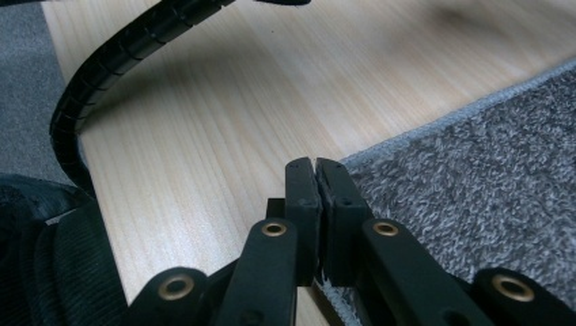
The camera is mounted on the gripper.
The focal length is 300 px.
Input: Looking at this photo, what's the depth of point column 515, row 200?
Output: 0.121 metres
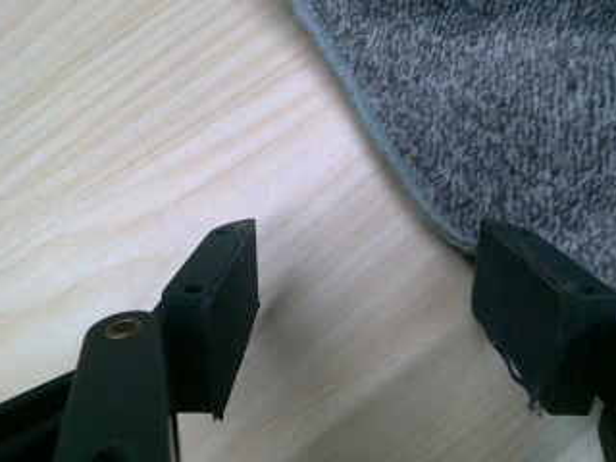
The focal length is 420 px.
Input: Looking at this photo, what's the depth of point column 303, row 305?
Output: 0.114 metres
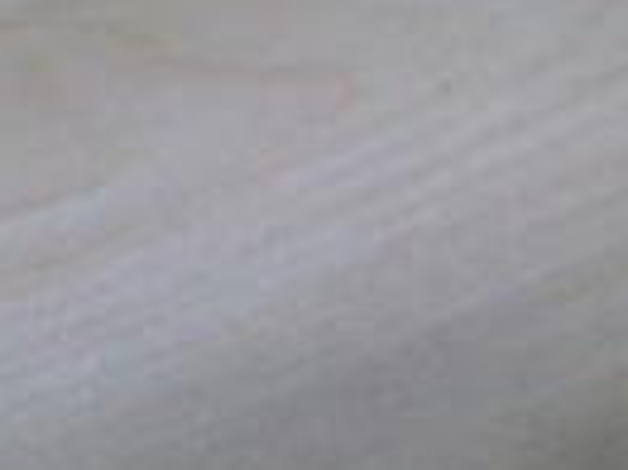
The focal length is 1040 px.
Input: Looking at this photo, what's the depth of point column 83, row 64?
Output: 0.132 metres
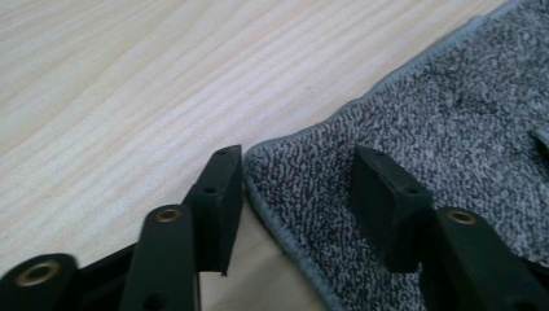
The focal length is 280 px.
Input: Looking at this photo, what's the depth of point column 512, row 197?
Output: 0.094 metres
